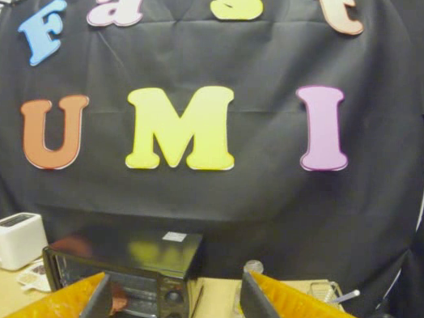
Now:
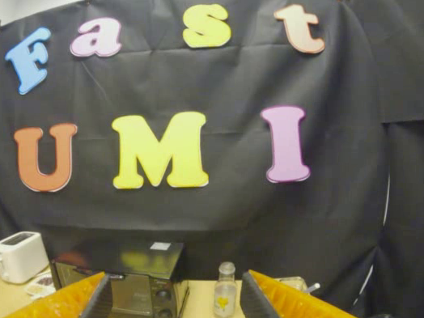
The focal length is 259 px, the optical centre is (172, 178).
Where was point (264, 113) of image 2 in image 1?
[299, 92]
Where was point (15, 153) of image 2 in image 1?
[21, 126]
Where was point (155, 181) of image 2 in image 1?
[173, 162]
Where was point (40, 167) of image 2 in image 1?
[47, 141]
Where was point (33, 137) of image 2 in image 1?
[41, 110]
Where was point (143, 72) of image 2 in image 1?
[165, 43]
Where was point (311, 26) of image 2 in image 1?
[347, 7]
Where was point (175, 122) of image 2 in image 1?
[199, 97]
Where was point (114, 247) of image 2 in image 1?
[122, 235]
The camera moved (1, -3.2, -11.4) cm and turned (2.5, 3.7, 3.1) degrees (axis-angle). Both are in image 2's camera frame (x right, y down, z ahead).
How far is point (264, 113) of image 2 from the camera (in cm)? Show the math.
Same point in image 1: (299, 92)
Lens distortion: too large to triangulate
Depth by eye ~ 84.6 cm
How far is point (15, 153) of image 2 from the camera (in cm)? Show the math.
Same point in image 1: (21, 126)
Lens distortion: too large to triangulate
Depth by eye ~ 100.7 cm
